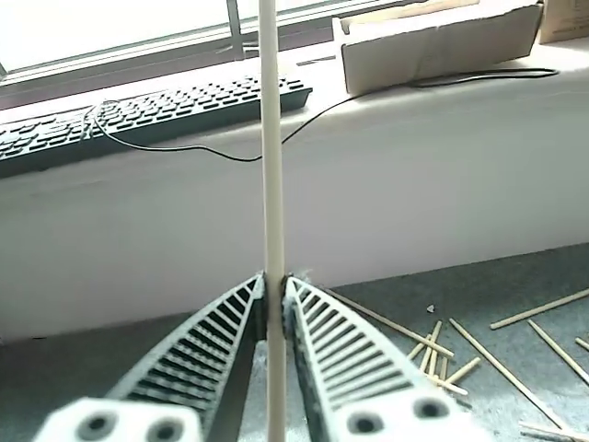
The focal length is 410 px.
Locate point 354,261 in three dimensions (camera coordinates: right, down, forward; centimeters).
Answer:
(8.3, 5.7, 57.3)

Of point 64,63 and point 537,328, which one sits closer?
point 537,328

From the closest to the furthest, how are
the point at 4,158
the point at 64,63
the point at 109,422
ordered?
1. the point at 109,422
2. the point at 4,158
3. the point at 64,63

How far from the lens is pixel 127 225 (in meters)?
0.514

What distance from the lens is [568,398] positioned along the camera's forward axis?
16.28 inches

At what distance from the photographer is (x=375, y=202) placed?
52.0 cm

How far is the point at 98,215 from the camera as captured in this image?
19.78 inches

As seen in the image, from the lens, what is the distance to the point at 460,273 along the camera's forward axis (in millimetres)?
576

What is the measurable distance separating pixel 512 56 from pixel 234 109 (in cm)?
30.1

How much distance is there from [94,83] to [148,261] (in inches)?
14.64

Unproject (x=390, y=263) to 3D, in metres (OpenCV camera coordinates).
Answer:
(0.134, 0.060, 0.579)

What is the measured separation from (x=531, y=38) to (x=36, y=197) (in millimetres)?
570

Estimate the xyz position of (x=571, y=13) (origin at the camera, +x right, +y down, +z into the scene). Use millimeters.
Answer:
(325, -242, 483)

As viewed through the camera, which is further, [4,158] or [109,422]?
[4,158]

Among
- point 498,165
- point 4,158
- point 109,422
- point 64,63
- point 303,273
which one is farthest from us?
point 64,63

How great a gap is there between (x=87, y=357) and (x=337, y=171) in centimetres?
42.6

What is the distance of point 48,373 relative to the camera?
1.862 feet

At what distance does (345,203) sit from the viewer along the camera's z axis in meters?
0.518

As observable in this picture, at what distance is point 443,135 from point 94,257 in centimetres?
45.6

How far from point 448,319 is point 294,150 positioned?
0.283 meters

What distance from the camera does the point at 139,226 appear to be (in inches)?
20.32

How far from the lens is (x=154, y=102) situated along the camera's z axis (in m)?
0.495

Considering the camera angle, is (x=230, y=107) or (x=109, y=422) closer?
(x=109, y=422)
